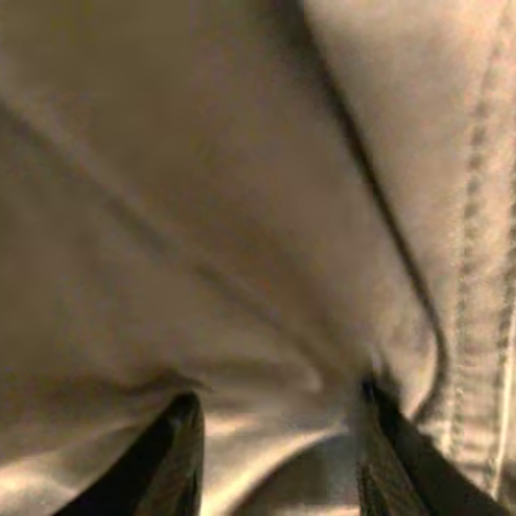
Input: How much space is there between your fingertips and the grey cloth at (x=244, y=201) in mm? Number only.
Output: 46
